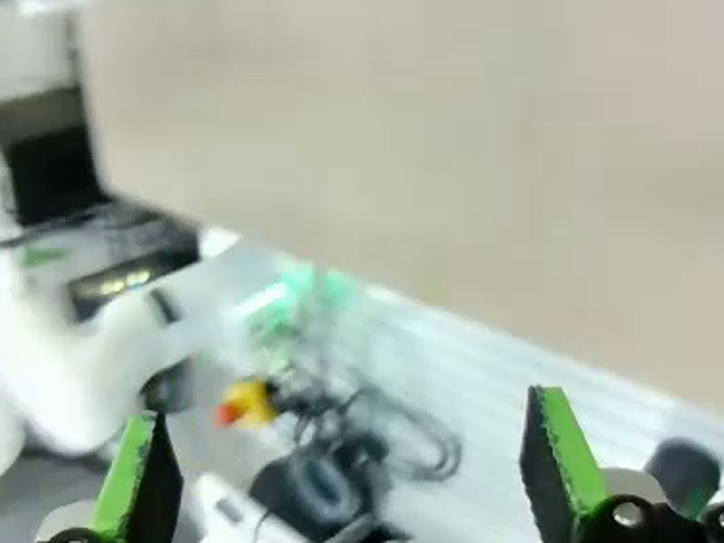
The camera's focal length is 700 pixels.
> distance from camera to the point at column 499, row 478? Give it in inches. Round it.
approximately 32 in
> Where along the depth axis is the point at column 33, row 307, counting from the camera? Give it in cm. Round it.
approximately 85 cm
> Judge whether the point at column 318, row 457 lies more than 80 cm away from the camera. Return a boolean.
true
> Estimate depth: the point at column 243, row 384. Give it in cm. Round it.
approximately 108 cm
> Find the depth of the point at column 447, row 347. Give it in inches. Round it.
approximately 32 in
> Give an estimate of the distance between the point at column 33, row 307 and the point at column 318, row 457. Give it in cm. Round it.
approximately 46 cm
